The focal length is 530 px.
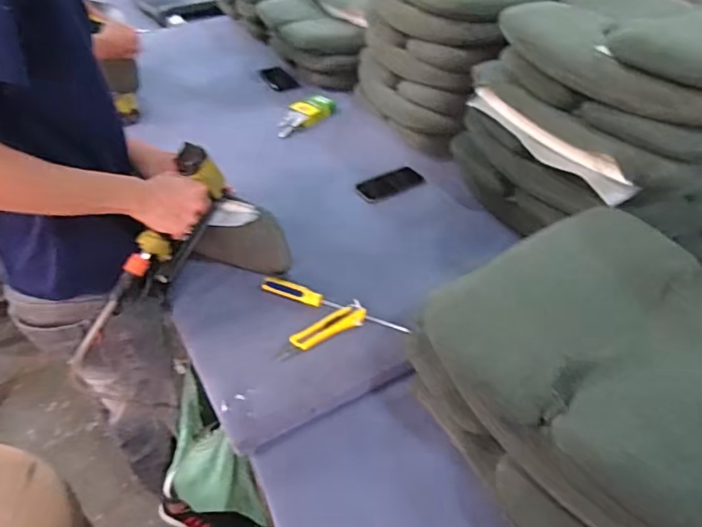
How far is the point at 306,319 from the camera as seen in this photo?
37.51 inches

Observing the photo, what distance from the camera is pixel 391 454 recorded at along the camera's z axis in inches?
34.24

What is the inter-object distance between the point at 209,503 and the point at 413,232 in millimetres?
680

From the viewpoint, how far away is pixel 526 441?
64.8 cm

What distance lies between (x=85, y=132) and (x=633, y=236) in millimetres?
831

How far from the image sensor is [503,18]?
1.01m

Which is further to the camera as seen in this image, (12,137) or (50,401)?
(50,401)

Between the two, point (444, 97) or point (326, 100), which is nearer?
point (444, 97)

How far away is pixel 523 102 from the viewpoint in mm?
1013

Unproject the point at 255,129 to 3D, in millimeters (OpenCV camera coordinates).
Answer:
(-274, -385, 1537)

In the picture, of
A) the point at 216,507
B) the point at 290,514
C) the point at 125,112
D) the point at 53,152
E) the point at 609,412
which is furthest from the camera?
the point at 125,112

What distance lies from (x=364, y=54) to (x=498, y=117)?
1.918 feet

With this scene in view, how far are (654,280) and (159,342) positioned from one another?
844mm

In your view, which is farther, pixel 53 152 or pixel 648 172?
pixel 648 172

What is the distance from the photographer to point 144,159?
0.90 metres

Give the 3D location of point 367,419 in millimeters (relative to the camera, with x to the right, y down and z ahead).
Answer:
(27, 260, 886)

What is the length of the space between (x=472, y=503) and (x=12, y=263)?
2.551ft

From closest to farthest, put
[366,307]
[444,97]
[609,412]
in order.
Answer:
[609,412], [366,307], [444,97]

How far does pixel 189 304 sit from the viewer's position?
3.192 feet

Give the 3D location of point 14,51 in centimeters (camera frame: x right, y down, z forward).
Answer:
(-35.8, -22.6, 56.7)

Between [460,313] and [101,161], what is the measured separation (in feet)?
1.77

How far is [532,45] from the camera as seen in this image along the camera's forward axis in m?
0.97

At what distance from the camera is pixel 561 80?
37.31 inches
